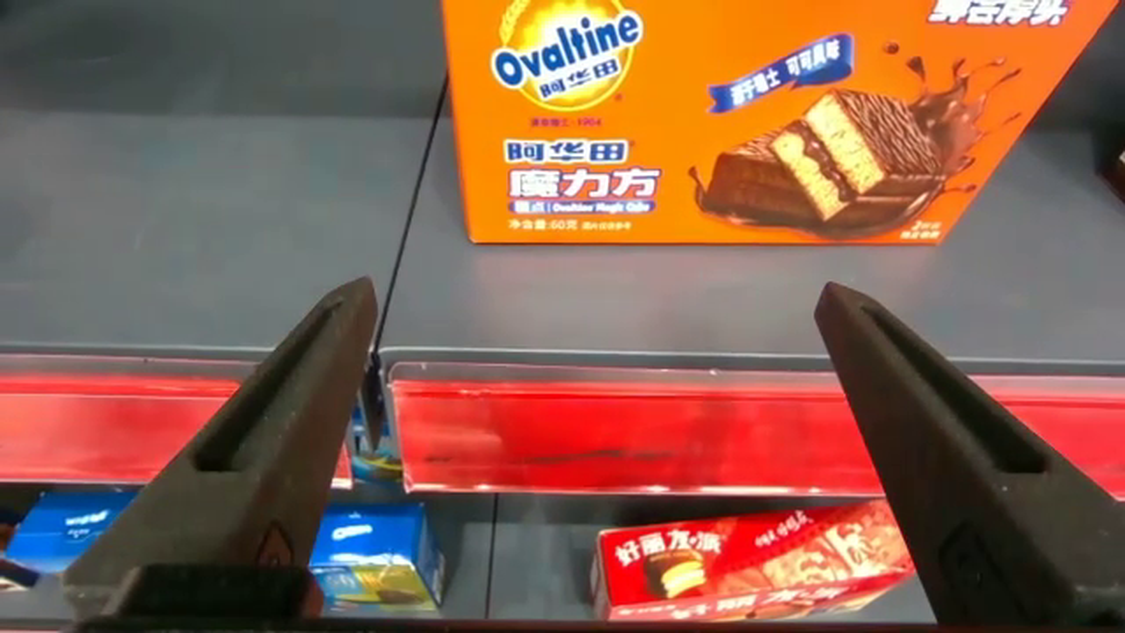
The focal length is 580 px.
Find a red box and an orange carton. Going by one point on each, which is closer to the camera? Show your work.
Red box: pixel (798, 563), depth: about 44.2 cm
Orange carton: pixel (740, 122), depth: about 18.1 cm
Compare the depths: 18.1 < 44.2
Answer: orange carton
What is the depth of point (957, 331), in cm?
19.8
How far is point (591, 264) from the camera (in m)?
0.215
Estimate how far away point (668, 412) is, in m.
0.186
